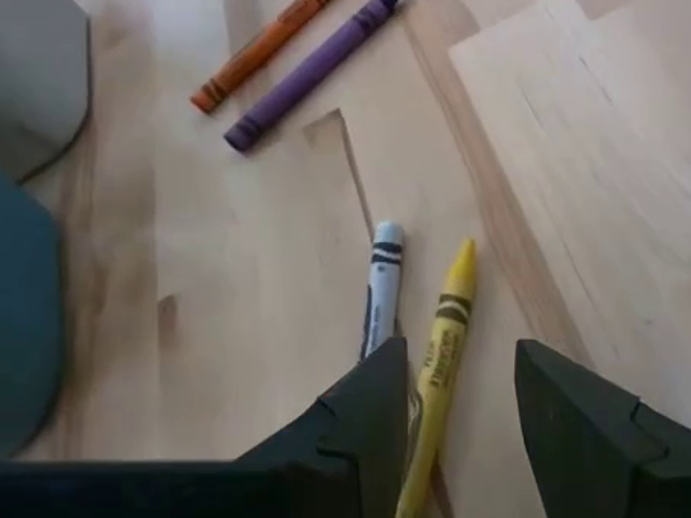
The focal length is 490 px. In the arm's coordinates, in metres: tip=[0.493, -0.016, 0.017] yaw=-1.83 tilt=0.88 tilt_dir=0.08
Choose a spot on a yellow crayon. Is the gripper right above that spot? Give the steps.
Yellow crayon: at (437, 361)
Going straight down, the gripper lands at: (485, 379)
Error right in the picture ~ -0.010 m
Error up in the picture ~ 0.004 m
Picture right, in the arm's axes = (cos(yaw), sin(yaw)) = (cos(-1.83), sin(-1.83)) = (-0.256, -0.967)
Picture up, in the arm's axes = (-sin(yaw), cos(yaw)) = (0.967, -0.256)
Move = error right * picture right + error up * picture up = -0.010 * (-0.256, -0.967) + 0.004 * (0.967, -0.256) = (0.006, 0.009) m
New position = tip + move = (0.493, -0.016) + (0.006, 0.009) = (0.499, -0.007) m
Distance to move = sqrt(0.006**2 + 0.009**2) = 0.011 m
Lined up (within 0.02 m)? 0.011 < 0.02, so yes
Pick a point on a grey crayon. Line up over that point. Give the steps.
Grey crayon: at (381, 285)
Going straight down, the gripper lands at: (485, 379)
Error right in the picture ~ -0.026 m
Error up in the picture ~ 0.028 m
Picture right, in the arm's axes = (cos(yaw), sin(yaw)) = (cos(-1.83), sin(-1.83)) = (-0.256, -0.967)
Picture up, in the arm's axes = (-sin(yaw), cos(yaw)) = (0.967, -0.256)
Move = error right * picture right + error up * picture up = -0.026 * (-0.256, -0.967) + 0.028 * (0.967, -0.256) = (0.034, 0.018) m
New position = tip + move = (0.493, -0.016) + (0.034, 0.018) = (0.527, 0.002) m
Distance to move = sqrt(0.034**2 + 0.018**2) = 0.038 m
Lined up before the move (within 0.02 m)? 0.038 >= 0.02, so no
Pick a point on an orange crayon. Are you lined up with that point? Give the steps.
Orange crayon: at (257, 52)
Going straight down, the gripper lands at: (485, 379)
Error right in the picture ~ -0.085 m
Error up in the picture ~ 0.143 m
Picture right, in the arm's axes = (cos(yaw), sin(yaw)) = (cos(-1.83), sin(-1.83)) = (-0.256, -0.967)
Picture up, in the arm's axes = (-sin(yaw), cos(yaw)) = (0.967, -0.256)
Move = error right * picture right + error up * picture up = -0.085 * (-0.256, -0.967) + 0.143 * (0.967, -0.256) = (0.160, 0.046) m
New position = tip + move = (0.493, -0.016) + (0.160, 0.046) = (0.653, 0.030) m
Distance to move = sqrt(0.160**2 + 0.046**2) = 0.166 m
Lined up (within 0.02 m)? 0.166 >= 0.02, so no
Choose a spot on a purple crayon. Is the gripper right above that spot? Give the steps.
Purple crayon: at (312, 72)
Going straight down, the gripper lands at: (485, 379)
Error right in the picture ~ -0.057 m
Error up in the picture ~ 0.122 m
Picture right, in the arm's axes = (cos(yaw), sin(yaw)) = (cos(-1.83), sin(-1.83)) = (-0.256, -0.967)
Picture up, in the arm's axes = (-sin(yaw), cos(yaw)) = (0.967, -0.256)
Move = error right * picture right + error up * picture up = -0.057 * (-0.256, -0.967) + 0.122 * (0.967, -0.256) = (0.133, 0.024) m
New position = tip + move = (0.493, -0.016) + (0.133, 0.024) = (0.626, 0.008) m
Distance to move = sqrt(0.133**2 + 0.024**2) = 0.135 m
Lined up (within 0.02 m)? 0.135 >= 0.02, so no
